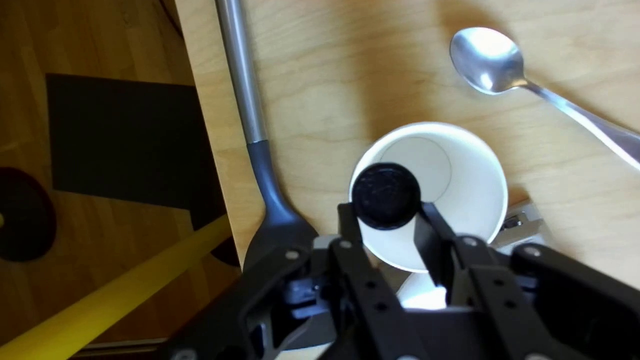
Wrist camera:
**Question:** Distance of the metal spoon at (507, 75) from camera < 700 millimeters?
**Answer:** Yep.

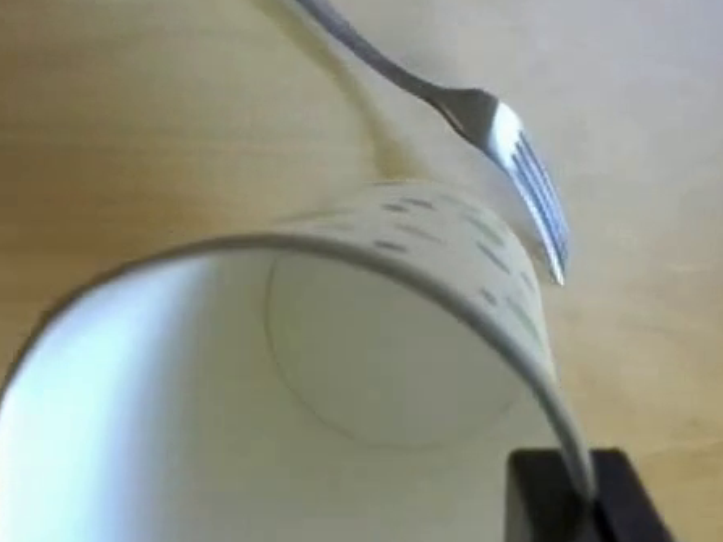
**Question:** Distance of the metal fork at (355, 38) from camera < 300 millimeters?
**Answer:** Nope.

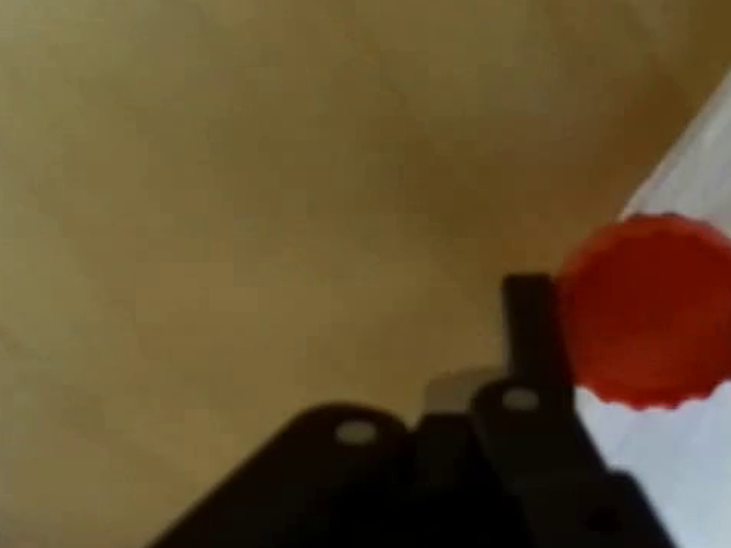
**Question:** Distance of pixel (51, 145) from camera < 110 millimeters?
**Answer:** Nope.

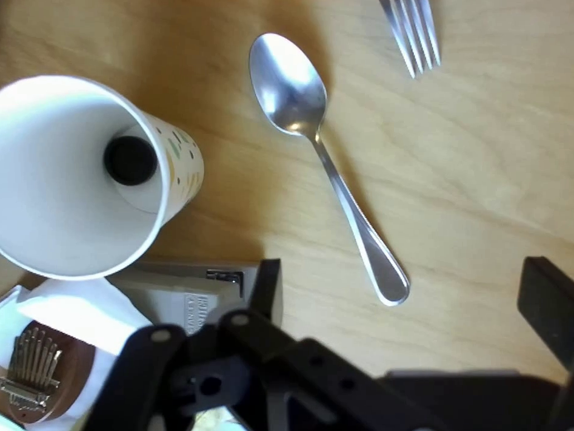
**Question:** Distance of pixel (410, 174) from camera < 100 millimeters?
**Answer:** Nope.

